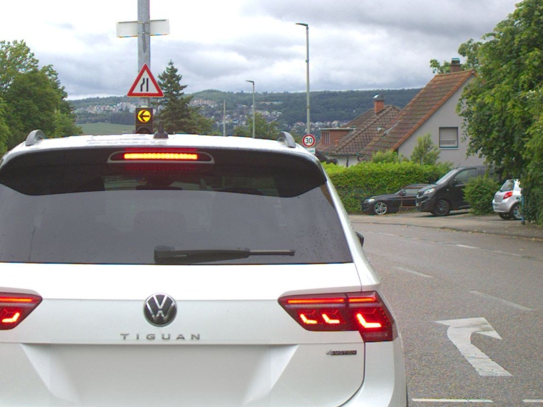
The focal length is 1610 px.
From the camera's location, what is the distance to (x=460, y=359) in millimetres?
13408

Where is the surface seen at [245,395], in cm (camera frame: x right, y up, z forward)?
(-9, -63, 535)

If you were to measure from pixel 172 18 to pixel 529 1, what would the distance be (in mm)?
17708

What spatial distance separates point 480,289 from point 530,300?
1788 millimetres

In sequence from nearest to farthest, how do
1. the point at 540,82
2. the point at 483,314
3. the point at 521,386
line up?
the point at 521,386
the point at 483,314
the point at 540,82

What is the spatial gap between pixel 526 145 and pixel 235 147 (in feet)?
140

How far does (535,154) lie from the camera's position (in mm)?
48483

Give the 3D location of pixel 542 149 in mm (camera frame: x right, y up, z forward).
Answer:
(7354, 1465, 43998)

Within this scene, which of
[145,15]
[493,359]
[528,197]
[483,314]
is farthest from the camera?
[528,197]

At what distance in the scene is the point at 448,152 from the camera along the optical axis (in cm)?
7614

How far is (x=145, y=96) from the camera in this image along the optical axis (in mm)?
35071

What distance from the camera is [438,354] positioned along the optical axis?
45.2 feet

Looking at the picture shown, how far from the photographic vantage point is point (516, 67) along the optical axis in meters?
48.0

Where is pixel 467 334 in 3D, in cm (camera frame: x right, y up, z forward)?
(187, -125, 1551)

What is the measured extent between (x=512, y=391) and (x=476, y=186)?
5058 cm

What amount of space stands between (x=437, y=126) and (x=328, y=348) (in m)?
75.4

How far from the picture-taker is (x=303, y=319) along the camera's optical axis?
541cm

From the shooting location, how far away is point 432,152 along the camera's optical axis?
76.5 meters

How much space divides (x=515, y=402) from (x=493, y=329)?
16.6ft

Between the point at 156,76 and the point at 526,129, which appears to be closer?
the point at 156,76

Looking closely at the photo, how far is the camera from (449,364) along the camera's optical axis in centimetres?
1312

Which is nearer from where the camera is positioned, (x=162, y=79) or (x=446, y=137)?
(x=162, y=79)

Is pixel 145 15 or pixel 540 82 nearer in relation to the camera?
pixel 145 15
